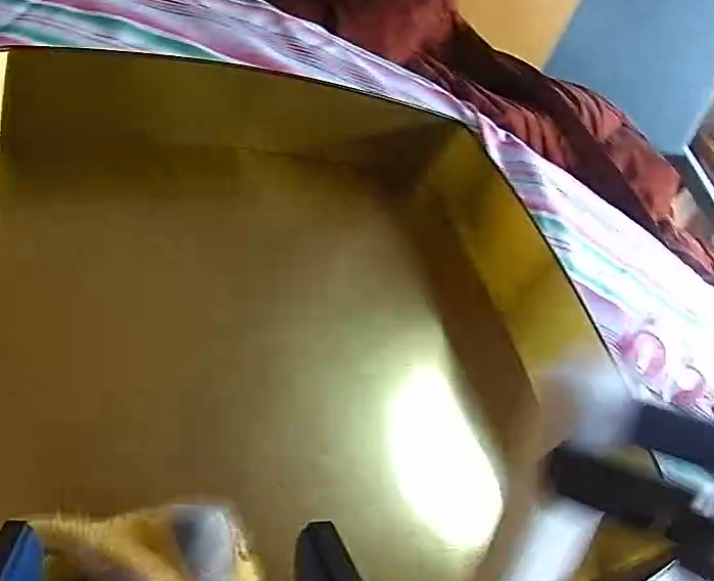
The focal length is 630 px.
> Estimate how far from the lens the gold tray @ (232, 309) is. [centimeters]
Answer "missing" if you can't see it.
About 26.5 centimetres
